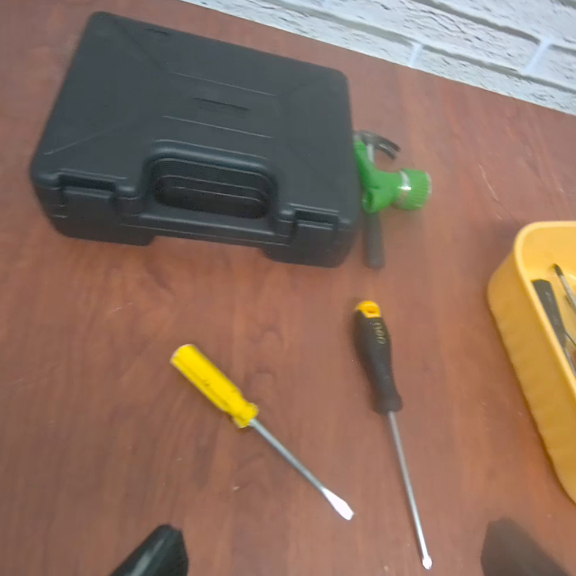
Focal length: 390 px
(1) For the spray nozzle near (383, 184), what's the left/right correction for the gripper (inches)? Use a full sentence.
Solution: To be in line with the spray nozzle near (383, 184), the fingertips should slide 1.7in to the right.
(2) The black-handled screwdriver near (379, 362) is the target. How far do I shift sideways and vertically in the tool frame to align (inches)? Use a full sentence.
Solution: To line the gripper up with the black-handled screwdriver near (379, 362) in its own frame, it should move 1.3in to the right and 3.5in down.
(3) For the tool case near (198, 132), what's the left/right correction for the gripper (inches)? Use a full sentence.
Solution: To be in line with the tool case near (198, 132), the fingertips should slide 4.3in to the left.
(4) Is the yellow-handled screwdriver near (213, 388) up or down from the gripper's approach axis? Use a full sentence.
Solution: To aim directly at the yellow-handled screwdriver near (213, 388), the end effector must shift, in its own frame, down.
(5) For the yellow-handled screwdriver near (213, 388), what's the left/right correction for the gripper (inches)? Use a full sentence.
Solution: To be in line with the yellow-handled screwdriver near (213, 388), the fingertips should slide 3.4in to the left.
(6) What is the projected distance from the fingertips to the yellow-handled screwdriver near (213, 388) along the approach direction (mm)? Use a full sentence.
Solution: Only counting the approach direction, the yellow-handled screwdriver near (213, 388) is forward of the fingertip plane by 159mm.
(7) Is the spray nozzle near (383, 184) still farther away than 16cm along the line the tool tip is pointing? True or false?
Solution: true
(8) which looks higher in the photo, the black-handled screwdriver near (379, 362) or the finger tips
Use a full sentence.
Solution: In the photo, the black-handled screwdriver near (379, 362) appears higher than the finger tips.
